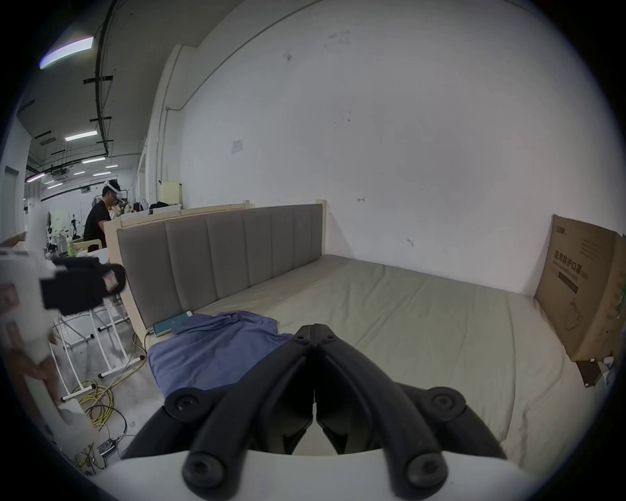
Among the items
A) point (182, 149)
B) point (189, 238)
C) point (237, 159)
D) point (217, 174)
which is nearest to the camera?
point (189, 238)

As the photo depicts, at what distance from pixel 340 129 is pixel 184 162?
123.59 inches

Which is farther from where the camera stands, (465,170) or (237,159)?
(237,159)

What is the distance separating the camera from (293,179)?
136.2cm

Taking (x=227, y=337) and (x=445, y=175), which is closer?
(x=227, y=337)

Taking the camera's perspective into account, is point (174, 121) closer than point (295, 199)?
No

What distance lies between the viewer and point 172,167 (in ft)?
10.079

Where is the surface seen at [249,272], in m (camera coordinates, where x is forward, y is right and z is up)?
(0.802, -0.285, -0.096)

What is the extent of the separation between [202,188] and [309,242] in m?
2.164

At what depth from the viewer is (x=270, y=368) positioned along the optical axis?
0.216 ft

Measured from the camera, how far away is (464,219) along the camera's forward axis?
0.771 metres

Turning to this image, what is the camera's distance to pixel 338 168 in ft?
3.735

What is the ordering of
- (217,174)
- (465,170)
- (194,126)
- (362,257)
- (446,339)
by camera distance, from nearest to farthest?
(446,339), (465,170), (362,257), (217,174), (194,126)

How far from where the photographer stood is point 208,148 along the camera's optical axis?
6.701ft

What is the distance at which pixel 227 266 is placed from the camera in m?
0.699

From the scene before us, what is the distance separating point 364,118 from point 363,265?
0.926 meters

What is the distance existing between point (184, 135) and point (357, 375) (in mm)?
4193

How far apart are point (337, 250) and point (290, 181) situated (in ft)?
2.130

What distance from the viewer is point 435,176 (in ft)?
2.666

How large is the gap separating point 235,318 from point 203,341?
140mm

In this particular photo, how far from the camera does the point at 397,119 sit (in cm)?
83.2

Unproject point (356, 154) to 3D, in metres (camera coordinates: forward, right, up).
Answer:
(1.041, 0.275, 0.603)

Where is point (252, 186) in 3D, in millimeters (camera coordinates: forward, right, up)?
(1653, -581, 624)
